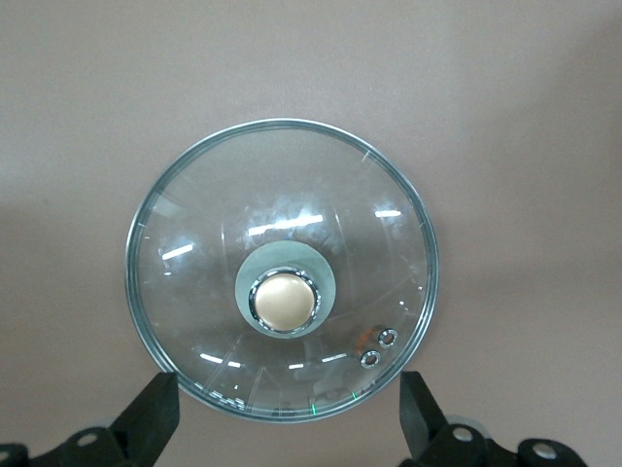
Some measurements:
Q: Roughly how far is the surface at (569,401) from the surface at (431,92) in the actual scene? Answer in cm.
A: 28.3 cm
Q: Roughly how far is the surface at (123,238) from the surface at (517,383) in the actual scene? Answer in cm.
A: 34.0 cm
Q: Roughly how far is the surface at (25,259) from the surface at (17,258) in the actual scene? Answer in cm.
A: 0.6 cm
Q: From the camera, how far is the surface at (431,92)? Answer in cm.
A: 28.2 cm
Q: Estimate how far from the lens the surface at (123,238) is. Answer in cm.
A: 28.5 cm
